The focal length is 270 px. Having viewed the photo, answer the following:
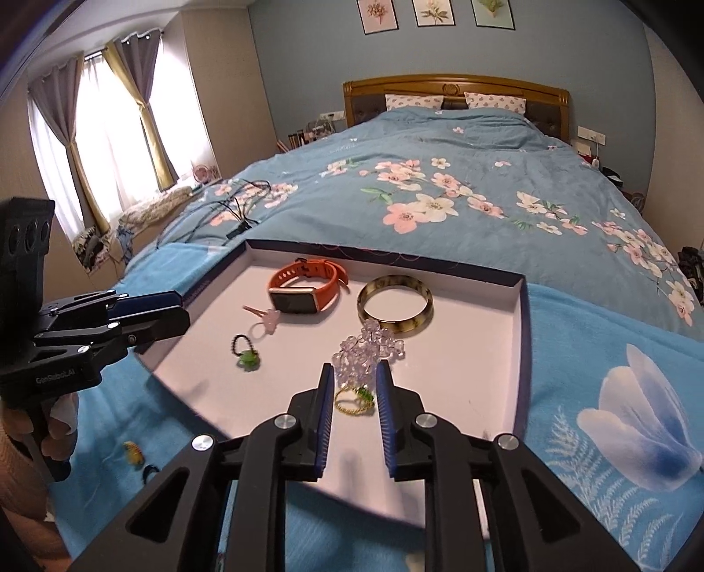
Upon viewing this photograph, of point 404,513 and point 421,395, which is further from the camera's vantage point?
point 421,395

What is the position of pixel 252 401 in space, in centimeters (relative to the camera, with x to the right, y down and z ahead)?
(-7.2, 6.9, 17.5)

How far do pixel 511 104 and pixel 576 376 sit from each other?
6.259ft

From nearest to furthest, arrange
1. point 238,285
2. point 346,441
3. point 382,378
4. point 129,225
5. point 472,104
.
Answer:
point 382,378, point 346,441, point 238,285, point 472,104, point 129,225

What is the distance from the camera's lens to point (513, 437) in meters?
0.066

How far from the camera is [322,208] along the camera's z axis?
0.506 m

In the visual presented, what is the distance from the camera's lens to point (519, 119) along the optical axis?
1.145 m

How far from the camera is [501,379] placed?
15.8 centimetres

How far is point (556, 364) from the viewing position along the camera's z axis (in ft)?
0.497

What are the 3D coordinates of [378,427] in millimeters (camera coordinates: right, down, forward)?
(15, 74, 152)

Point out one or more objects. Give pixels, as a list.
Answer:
- gold ring (353, 399)

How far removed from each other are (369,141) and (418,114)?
0.841m

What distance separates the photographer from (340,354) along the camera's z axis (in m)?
0.188

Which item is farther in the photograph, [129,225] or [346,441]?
[129,225]

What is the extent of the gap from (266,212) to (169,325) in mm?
665

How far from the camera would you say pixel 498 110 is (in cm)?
119.8

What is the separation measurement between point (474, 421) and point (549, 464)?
6.0 cm

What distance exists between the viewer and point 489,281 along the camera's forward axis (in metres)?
0.200
